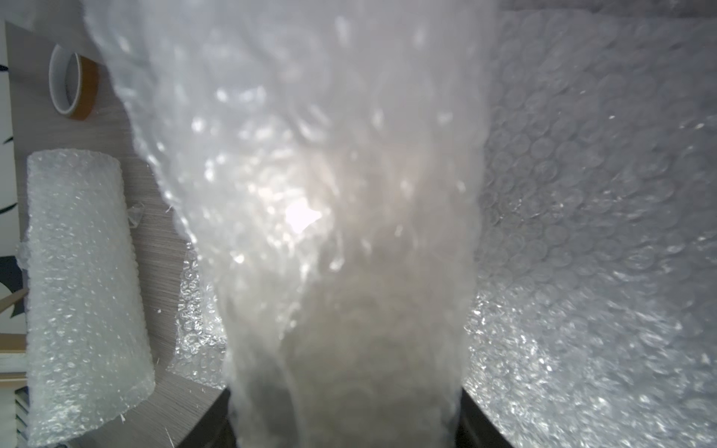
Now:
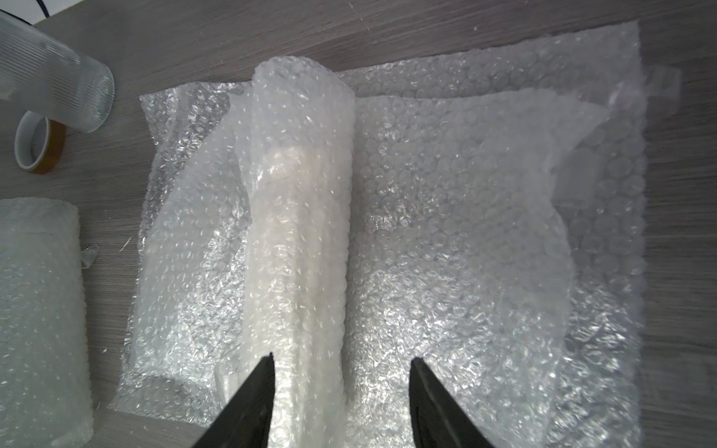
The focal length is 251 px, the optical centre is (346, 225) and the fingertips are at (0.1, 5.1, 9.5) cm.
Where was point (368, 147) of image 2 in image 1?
[511, 99]
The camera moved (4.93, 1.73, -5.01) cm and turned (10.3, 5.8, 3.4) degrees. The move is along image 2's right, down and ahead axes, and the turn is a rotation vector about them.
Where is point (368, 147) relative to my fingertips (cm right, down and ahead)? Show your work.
In image 1: (511, 99)
Lens distortion: small
Without the rotation = (511, 99) rotated by (-10.3, -5.8, -3.4) degrees = (462, 149)
Disparity in x = 462 − 368 = 94 px
Pixels from centre = 462 − 346 = 116 px
Depth = (focal length × move right − pixels from centre × move ahead) / disparity = (251 × 4.93 − 116 × (-5.01)) / 94 = (1237.43 − (-581.16)) / 94 = 1818.59 / 94 = 19.3 cm
Right of the camera ≈ 1.8 cm
Down from the camera ≈ -5.6 cm
From the fingertips = (right, down, depth) − fingertips = (1.8, -5.6, 19.3) − (0.1, 5.1, 9.5) = (1.7, -10.7, 9.8) cm
If I closed now, would that point be between the fingertips? no
